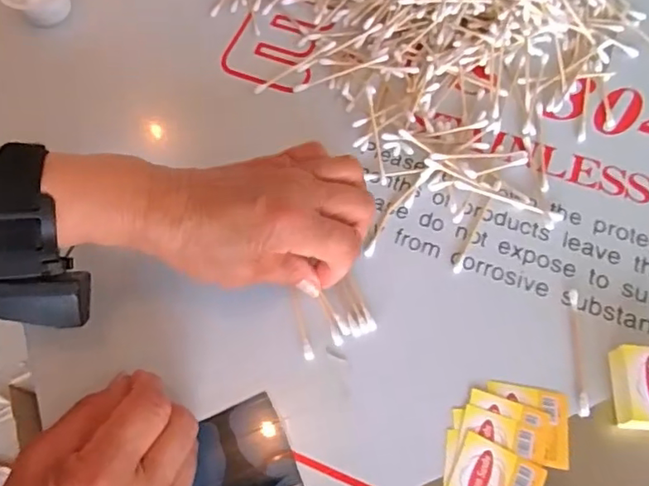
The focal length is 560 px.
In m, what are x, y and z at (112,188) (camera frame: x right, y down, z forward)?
(-0.107, -0.027, 0.278)

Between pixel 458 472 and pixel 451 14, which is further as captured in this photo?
pixel 451 14

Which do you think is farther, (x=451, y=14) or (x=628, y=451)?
(x=451, y=14)

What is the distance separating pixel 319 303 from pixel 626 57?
293 millimetres

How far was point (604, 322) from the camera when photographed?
13.38 inches

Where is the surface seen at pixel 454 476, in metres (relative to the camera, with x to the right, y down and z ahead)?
(0.068, 0.124, 0.305)

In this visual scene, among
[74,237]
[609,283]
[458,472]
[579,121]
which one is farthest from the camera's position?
[579,121]

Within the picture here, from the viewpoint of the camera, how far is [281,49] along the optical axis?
16.68 inches

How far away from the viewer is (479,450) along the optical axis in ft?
1.018

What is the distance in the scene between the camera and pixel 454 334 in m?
0.336

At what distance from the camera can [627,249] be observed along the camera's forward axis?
358 mm

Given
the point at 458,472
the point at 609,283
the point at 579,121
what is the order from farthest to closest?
the point at 579,121, the point at 609,283, the point at 458,472

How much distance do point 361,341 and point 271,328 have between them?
54mm

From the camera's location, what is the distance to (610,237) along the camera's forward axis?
0.361 m

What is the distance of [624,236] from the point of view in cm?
36.2

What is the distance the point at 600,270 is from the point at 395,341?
136 millimetres

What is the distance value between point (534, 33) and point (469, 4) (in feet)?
0.173

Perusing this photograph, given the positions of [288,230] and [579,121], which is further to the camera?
[579,121]

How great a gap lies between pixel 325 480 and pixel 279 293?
10.5 cm

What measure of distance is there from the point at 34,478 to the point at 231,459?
9.9 centimetres

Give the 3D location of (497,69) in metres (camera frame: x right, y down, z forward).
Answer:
(0.125, -0.126, 0.406)

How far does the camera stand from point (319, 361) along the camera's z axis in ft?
1.079

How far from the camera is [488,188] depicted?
36.9cm
